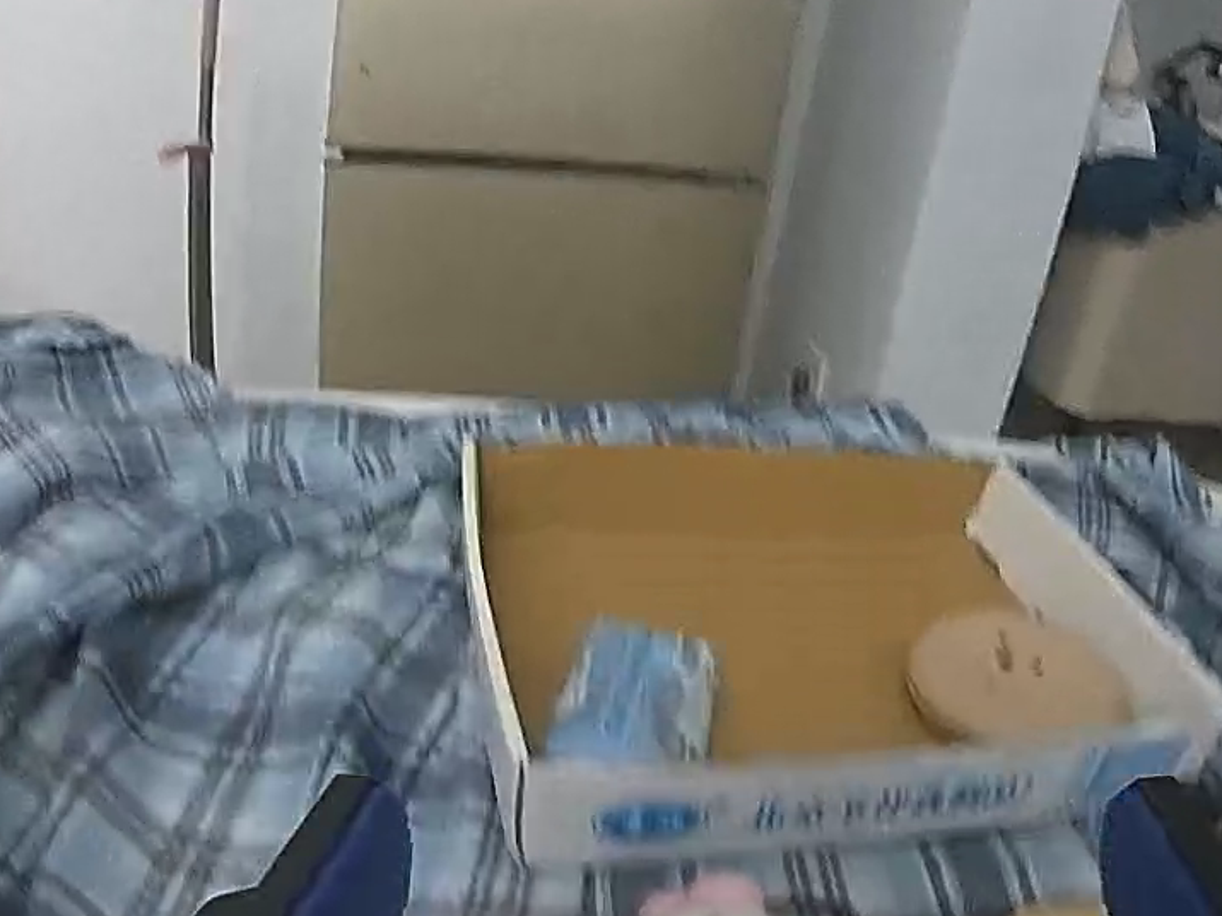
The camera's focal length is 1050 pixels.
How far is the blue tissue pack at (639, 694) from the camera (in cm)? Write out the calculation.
Real size ≈ 4.7 cm
Edges: (562, 687), (713, 701)
Size in the image = sqrt((713 - 562)^2 + (701 - 687)^2) = 152 px
Depth = focal length * real size / size in the image = 1050 * 4.7 / 152 = 32.5 cm
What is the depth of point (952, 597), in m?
0.440
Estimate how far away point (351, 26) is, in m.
0.976
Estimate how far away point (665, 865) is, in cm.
28.3
